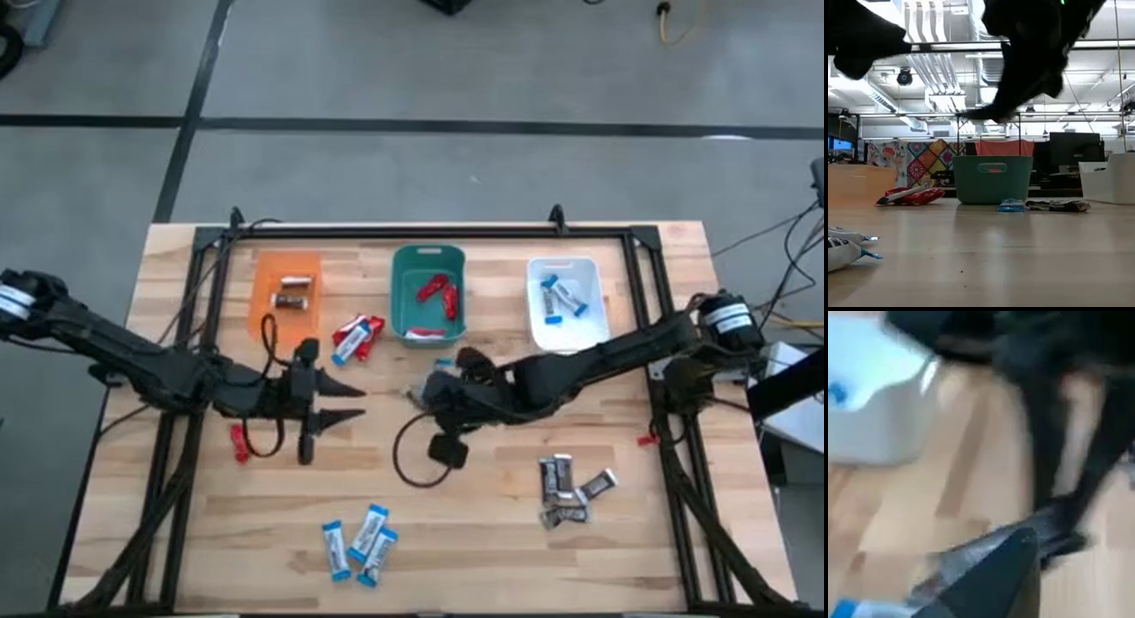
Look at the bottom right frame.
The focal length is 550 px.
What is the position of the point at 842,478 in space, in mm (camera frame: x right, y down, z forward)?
(-112, 11, 471)

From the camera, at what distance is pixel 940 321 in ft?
0.764

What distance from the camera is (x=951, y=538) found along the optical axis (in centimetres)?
40.4

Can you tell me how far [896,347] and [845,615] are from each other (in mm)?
296

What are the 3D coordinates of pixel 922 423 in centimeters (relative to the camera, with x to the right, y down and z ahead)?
(-5.0, -3.6, 49.4)

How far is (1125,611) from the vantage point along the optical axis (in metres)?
0.341

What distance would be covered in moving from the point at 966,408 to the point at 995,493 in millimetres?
145

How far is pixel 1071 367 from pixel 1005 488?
0.787 ft

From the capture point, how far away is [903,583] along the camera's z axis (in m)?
0.370

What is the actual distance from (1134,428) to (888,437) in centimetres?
28.3

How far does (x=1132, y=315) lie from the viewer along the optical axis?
19.3cm

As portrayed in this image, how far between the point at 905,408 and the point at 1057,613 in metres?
0.209

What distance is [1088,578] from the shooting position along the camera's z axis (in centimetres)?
36.6

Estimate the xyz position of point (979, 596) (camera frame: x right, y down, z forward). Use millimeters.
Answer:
(0, 18, 76)

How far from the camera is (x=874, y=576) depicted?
377 mm

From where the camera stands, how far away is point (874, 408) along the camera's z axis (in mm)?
445

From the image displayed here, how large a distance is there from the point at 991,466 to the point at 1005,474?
0.055ft

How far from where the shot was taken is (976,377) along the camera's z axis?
2.051 feet
